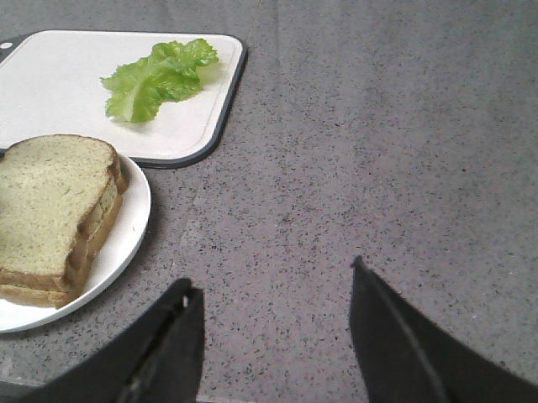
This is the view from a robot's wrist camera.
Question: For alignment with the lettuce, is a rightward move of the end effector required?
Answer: No

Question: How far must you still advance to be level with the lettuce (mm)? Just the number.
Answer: 374

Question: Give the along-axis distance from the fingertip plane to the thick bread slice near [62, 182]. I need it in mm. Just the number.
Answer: 215

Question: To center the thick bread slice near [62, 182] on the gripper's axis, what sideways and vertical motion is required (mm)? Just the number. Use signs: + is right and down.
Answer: -167, 39

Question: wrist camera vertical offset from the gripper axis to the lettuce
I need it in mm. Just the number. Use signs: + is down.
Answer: -28

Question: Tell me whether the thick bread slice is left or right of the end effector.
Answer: left

